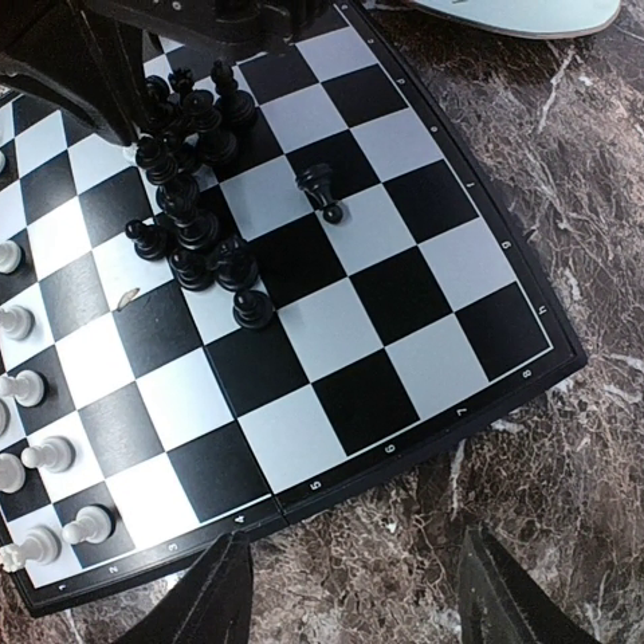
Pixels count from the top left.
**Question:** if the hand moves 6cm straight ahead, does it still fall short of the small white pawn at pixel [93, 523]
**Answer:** no

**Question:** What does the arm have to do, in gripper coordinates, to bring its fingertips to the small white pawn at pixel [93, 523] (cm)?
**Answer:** left 10, down 5, forward 4

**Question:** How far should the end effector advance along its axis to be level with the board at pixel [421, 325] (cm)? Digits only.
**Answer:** 10

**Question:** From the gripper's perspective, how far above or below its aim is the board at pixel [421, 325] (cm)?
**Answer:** up 1

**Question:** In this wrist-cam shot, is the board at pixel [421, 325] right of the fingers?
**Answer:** yes

